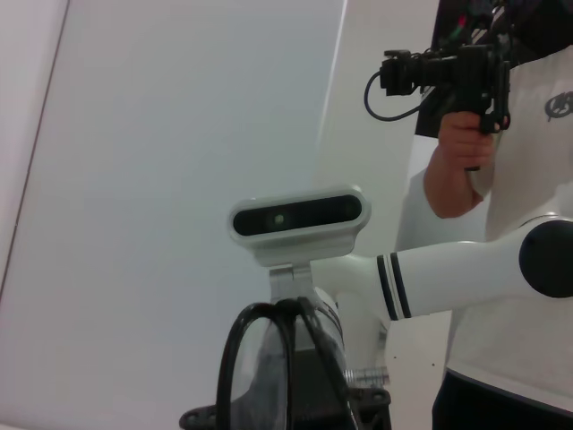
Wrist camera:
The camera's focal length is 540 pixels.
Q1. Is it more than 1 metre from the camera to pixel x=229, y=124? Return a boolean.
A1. False

